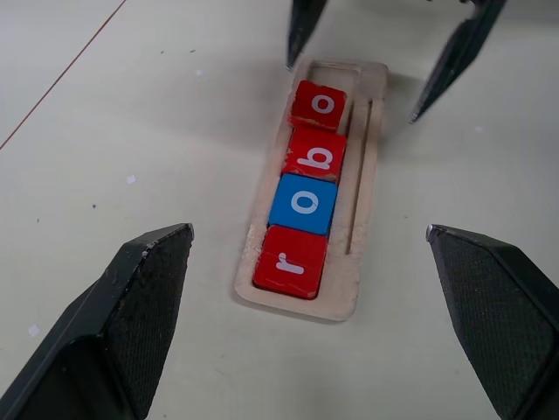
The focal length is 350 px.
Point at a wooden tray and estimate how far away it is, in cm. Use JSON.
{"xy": [360, 79], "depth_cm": 22.3}
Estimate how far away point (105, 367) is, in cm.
5.9
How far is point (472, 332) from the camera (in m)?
0.078
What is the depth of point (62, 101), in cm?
23.1
